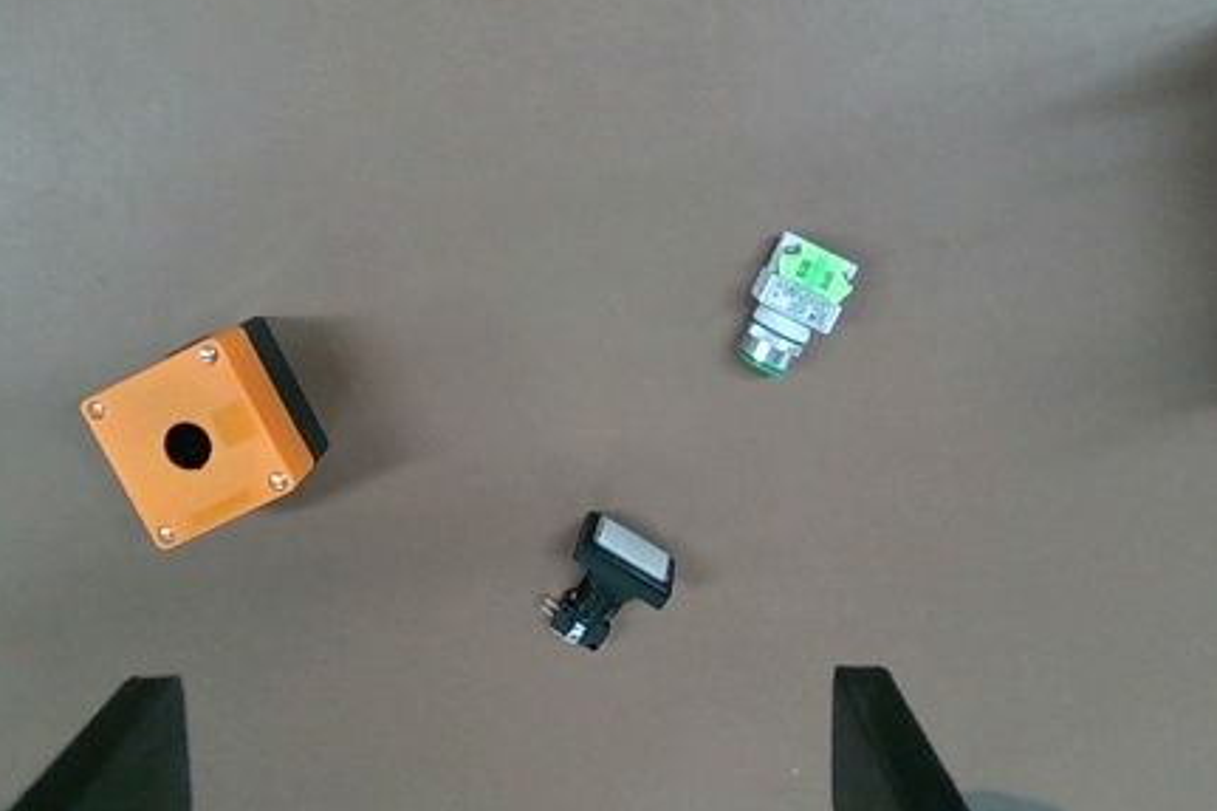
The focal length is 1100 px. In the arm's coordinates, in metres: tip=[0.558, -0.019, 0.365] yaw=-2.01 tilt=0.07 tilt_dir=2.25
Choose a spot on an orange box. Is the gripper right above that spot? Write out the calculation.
Orange box: pixel (210, 433)
Going straight down, the gripper lands at: (587, 296)
Offset right in the picture ≈ -0.165 m
Offset up in the picture ≈ -0.047 m
Picture right, in the arm's axes = (cos(yaw), sin(yaw)) = (cos(-2.01), sin(-2.01)) = (-0.425, -0.905)
Picture up, in the arm's axes = (-sin(yaw), cos(yaw)) = (0.905, -0.425)
Move = offset right × picture right + offset up × picture up = -0.165 × (-0.425, -0.905) + (-0.047) × (0.905, -0.425) = (0.028, 0.169) m
Goal = tip + move = (0.558, -0.019) + (0.028, 0.169) = (0.586, 0.150) m
Distance to move = √(0.028² + 0.169²) = 0.171 m
Lined up (within 0.02 m)? 0.171 ≥ 0.02, so no
